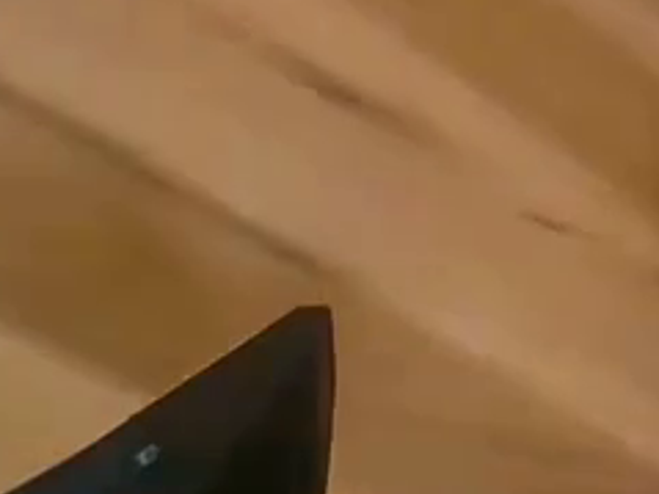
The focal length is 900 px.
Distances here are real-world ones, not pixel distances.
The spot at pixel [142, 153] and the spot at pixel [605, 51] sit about 11.8cm from each other.
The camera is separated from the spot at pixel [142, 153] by 20.0cm.
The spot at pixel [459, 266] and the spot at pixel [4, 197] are 10.1cm apart.
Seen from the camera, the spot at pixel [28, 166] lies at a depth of 19.5cm.
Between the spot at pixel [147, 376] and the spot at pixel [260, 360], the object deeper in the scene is the spot at pixel [147, 376].
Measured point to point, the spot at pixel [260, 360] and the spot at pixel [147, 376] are 11.6cm apart.
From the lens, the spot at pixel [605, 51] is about 22.4cm away.
